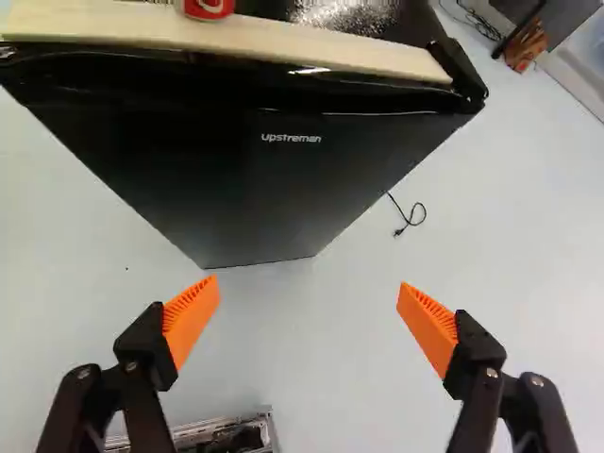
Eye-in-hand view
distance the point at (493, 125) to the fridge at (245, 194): 217.5 cm
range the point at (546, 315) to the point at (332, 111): 173.7 cm
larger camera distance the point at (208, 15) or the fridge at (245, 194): the fridge at (245, 194)
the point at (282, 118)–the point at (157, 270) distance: 82.3 cm
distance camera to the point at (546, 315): 123.8 cm
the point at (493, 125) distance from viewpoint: 171.8 cm
